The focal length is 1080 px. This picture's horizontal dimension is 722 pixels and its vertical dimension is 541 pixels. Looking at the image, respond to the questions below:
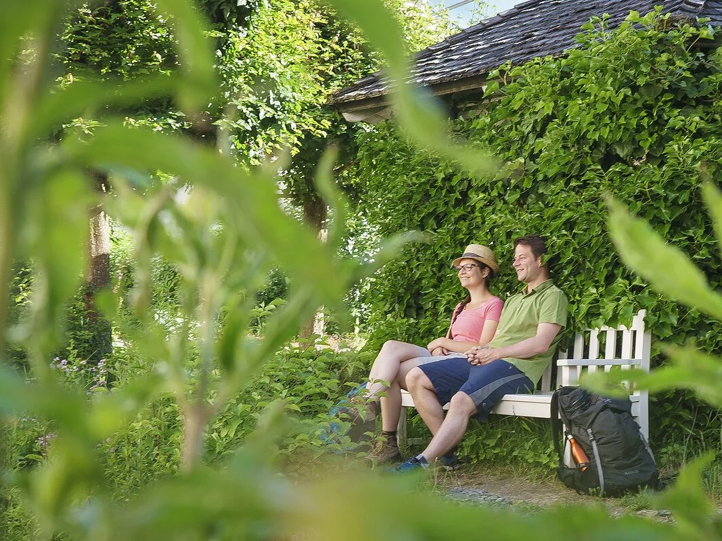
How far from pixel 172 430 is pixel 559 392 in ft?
6.32

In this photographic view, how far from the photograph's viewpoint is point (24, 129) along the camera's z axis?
0.97ft

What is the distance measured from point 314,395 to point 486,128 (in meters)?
2.16

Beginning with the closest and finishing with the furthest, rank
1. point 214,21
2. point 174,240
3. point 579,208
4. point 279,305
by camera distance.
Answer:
point 174,240 < point 279,305 < point 579,208 < point 214,21

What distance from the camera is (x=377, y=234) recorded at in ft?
25.3

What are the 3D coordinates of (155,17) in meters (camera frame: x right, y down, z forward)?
(-1.99, -2.45, 10.35)

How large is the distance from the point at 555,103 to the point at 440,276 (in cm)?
135

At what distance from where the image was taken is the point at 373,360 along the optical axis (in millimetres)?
7037

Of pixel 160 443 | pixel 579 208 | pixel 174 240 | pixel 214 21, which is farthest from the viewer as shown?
pixel 214 21

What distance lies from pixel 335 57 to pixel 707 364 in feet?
45.2

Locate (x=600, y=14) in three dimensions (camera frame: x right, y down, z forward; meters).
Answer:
(1.47, -1.57, 6.67)

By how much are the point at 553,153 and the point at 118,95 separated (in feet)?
18.8

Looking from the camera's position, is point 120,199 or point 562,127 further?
point 562,127

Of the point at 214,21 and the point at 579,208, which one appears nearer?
the point at 579,208

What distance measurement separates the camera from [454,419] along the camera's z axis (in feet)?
17.8

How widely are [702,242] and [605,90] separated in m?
0.99

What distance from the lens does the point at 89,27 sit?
11047 mm

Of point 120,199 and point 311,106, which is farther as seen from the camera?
point 311,106

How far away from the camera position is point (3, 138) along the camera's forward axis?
30 centimetres

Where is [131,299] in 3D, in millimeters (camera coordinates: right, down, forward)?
(-122, 15, 567)

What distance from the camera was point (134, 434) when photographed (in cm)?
367

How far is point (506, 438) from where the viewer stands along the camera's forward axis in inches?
227

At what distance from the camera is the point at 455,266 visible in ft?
20.5
